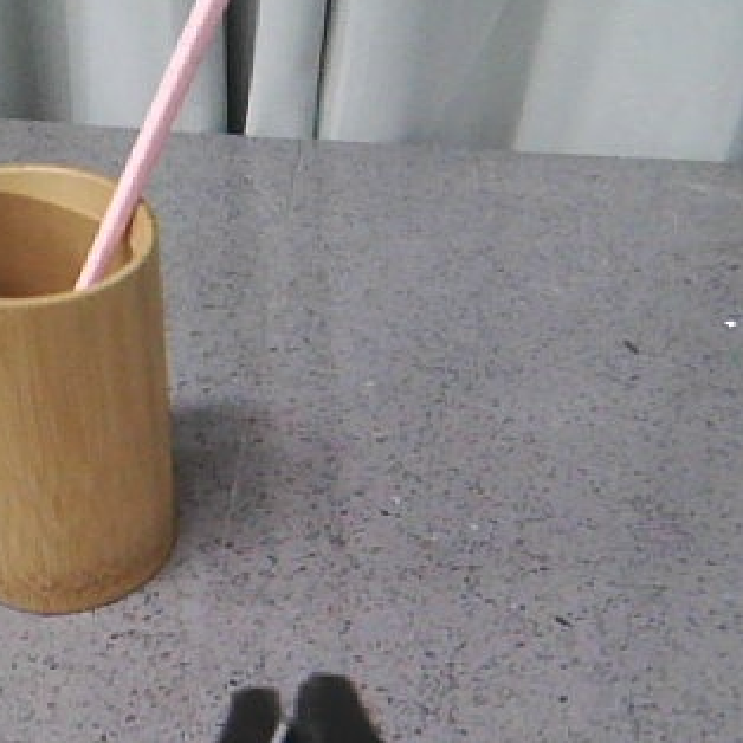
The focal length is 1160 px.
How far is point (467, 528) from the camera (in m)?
0.439
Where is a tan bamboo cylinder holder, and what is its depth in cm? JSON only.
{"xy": [31, 398], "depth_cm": 33.5}
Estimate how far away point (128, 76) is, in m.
0.676
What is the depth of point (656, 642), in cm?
40.0
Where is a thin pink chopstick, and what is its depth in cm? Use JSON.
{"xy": [173, 93], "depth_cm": 34.2}
